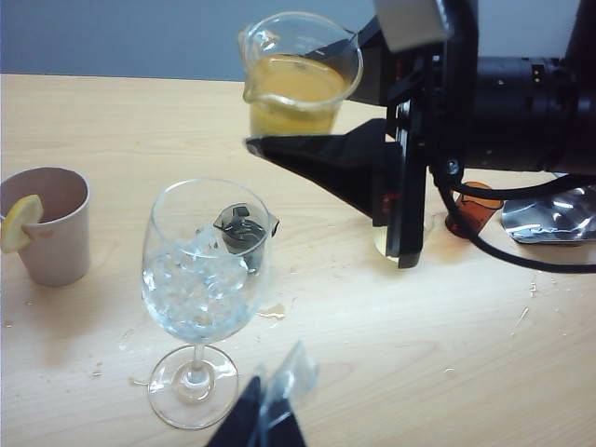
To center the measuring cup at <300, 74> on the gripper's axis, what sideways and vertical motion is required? 0.005 metres to the right, 0.041 metres up
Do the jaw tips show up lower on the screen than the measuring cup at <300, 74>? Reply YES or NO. YES
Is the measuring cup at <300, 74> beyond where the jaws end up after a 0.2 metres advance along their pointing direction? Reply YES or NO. NO
